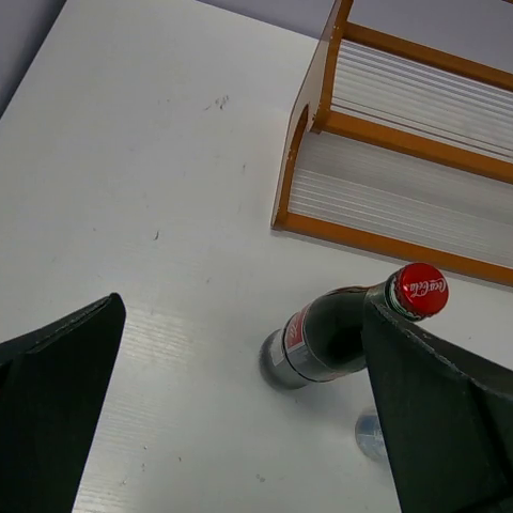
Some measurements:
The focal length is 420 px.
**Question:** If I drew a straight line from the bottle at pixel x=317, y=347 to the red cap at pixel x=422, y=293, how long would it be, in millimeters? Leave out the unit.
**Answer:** 104

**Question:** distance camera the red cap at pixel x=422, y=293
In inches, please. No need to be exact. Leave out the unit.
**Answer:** 8

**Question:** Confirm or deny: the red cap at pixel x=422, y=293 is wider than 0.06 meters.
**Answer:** Nope.

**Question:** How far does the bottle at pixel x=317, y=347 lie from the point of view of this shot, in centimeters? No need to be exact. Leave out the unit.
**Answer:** 29

